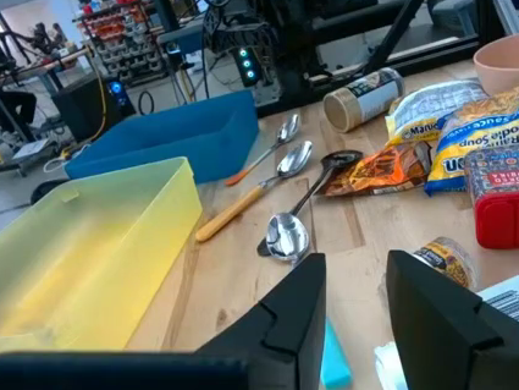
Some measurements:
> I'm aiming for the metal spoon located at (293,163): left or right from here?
left
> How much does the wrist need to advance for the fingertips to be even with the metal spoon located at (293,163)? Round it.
15 in
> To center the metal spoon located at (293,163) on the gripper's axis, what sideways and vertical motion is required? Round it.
2 in to the left, 3 in down
